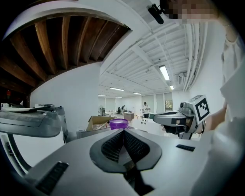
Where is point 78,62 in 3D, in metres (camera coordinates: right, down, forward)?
(-1.134, -0.926, 1.189)

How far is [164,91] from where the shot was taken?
16.199 ft

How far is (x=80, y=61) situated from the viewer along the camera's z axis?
47.72 inches

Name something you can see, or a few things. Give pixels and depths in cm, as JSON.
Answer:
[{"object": "purple cup", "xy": [119, 123], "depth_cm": 42.9}]

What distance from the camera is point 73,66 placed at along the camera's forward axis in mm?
1118

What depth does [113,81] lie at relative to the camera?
11.638 feet

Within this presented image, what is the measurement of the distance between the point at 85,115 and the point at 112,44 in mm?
1950

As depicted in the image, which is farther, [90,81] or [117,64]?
[117,64]

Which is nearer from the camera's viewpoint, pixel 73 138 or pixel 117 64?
pixel 73 138

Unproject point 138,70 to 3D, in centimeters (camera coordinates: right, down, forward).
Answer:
(71.5, -119.9, 239.5)

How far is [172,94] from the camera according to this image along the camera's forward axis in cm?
438.7

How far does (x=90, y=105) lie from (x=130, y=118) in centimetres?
388.6

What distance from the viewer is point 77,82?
1.243 meters

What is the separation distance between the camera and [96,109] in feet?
5.265

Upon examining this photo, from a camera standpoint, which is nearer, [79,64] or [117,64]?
[79,64]

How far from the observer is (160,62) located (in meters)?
1.572

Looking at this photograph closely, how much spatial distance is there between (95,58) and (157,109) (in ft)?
19.610

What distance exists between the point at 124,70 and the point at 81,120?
95.41 inches
